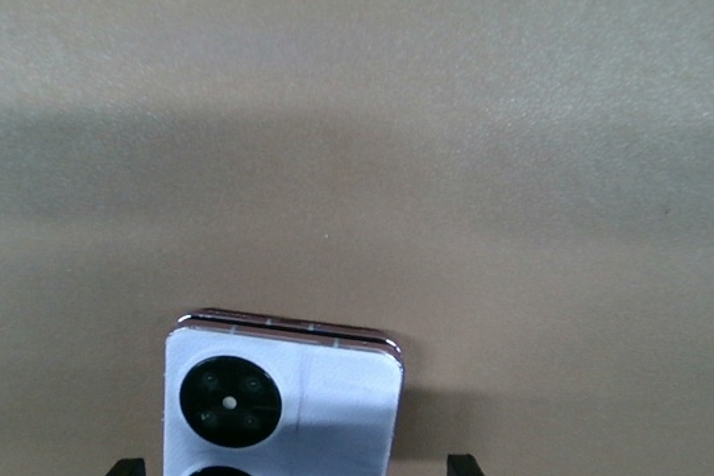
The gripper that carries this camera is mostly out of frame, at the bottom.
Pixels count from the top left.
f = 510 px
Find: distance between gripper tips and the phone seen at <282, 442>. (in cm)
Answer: Approx. 0.9 centimetres.
